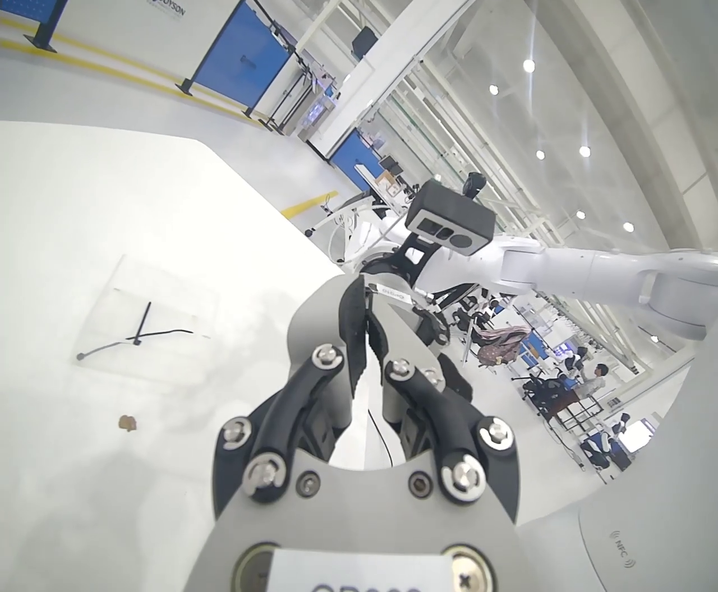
> What's the camera's distance to the small brown scrap located at (128, 423)?
a. 284 millimetres
b. 415 millimetres
c. 194 millimetres
d. 132 millimetres
c.
> Give the depth of pixel (208, 324) relative to the camera.
a. 2057 millimetres
b. 310 millimetres
c. 582 millimetres
d. 1095 millimetres
b.
> Is pixel (516, 223) or pixel (505, 337) the nearer one?
a. pixel (505, 337)
b. pixel (516, 223)
a.
> Looking at this photo, what's the depth of pixel (179, 124)?
a. 2064 millimetres
b. 1379 millimetres
a.
> Range to pixel (608, 370)?
a. 1050 millimetres
b. 2229 millimetres
c. 4731 millimetres
c.
